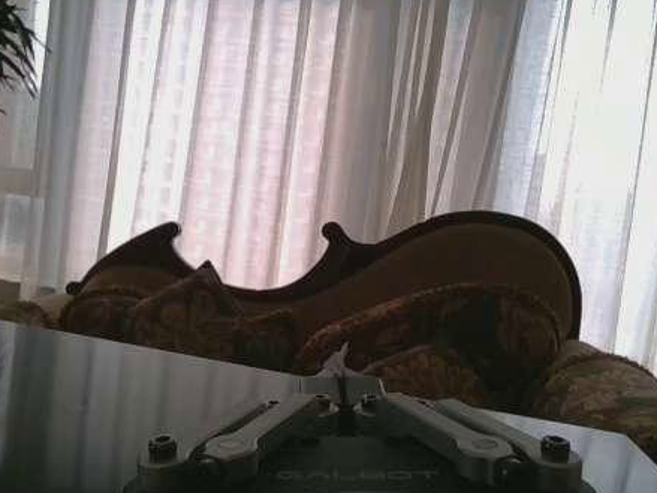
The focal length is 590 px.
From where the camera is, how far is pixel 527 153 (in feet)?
7.944

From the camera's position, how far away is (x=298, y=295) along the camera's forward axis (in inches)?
74.74

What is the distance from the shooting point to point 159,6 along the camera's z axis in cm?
253.0

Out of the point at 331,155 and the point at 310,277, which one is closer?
the point at 310,277

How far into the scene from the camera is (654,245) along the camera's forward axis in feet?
7.722

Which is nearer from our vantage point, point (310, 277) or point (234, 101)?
point (310, 277)

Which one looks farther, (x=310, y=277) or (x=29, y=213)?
(x=29, y=213)

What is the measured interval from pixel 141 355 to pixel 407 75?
2.038 m

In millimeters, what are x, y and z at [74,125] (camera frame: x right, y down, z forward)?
(-1144, -546, 2593)

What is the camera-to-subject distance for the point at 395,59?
244.4cm

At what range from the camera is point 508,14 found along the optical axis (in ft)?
7.908

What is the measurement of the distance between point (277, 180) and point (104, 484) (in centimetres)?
217.7

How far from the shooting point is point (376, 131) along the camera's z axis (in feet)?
8.059

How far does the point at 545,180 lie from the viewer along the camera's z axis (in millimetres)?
2404

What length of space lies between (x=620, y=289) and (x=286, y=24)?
1749mm

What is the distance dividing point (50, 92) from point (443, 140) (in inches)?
69.28

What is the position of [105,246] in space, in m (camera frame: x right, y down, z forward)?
(-0.998, 0.000, 2.585)

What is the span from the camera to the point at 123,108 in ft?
8.393

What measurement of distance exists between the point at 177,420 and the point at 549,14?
241.8 cm

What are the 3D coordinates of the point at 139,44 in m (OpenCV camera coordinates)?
(-0.828, -0.889, 2.545)

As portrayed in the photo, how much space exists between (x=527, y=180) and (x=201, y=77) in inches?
56.89
